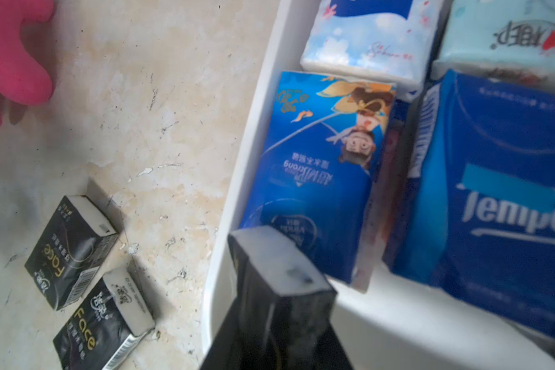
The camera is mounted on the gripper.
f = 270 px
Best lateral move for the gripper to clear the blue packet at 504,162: left.
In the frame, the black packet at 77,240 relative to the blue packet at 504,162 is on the left.
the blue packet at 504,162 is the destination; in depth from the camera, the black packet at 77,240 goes closer
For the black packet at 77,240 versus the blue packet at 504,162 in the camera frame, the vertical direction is down.
